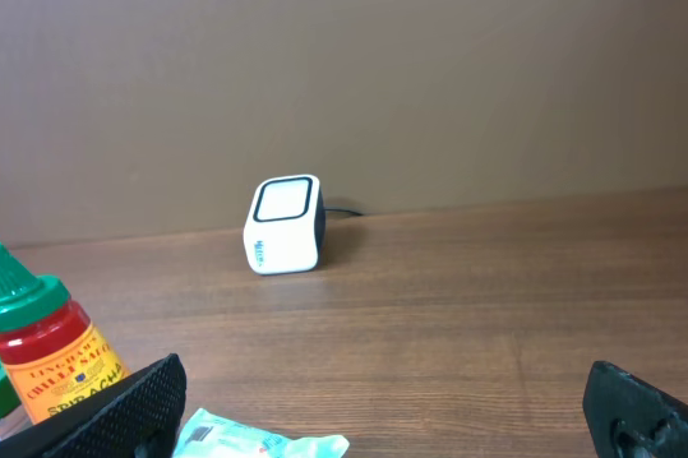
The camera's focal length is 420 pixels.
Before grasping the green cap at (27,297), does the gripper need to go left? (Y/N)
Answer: Y
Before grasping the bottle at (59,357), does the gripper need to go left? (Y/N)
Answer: Y
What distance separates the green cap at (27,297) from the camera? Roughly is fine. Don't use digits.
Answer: Nine inches
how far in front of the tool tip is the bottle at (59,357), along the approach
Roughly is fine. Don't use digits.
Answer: Four inches
